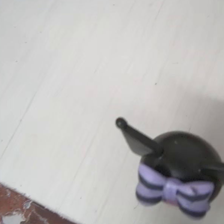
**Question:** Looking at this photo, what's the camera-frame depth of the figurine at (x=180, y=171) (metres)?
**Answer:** Looking through the camera, the figurine at (x=180, y=171) is about 0.093 metres away.

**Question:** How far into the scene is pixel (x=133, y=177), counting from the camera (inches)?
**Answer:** The camera sees pixel (x=133, y=177) at a depth of 6.1 inches.

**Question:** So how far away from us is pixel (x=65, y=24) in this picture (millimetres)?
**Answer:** The camera sees pixel (x=65, y=24) at a depth of 213 millimetres.

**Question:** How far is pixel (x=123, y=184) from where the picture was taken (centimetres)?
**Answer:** From where the picture was taken, pixel (x=123, y=184) is about 15.4 centimetres away.

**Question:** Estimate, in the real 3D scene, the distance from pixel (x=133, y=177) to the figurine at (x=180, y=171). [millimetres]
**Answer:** From pixel (x=133, y=177) to the figurine at (x=180, y=171) it is 65 millimetres.

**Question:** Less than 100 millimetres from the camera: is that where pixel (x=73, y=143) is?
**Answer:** Nope.

